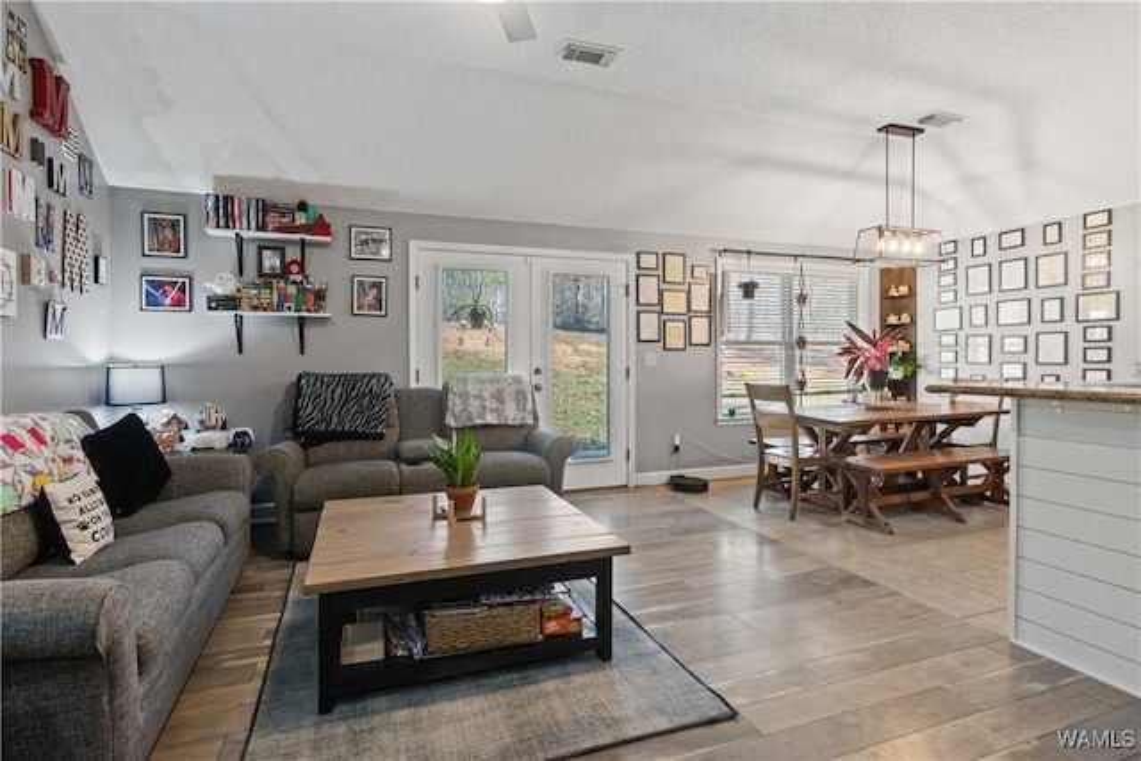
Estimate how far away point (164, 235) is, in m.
3.94
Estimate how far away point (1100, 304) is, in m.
4.66
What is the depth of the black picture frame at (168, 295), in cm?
394.9
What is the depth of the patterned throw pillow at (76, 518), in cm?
207.4
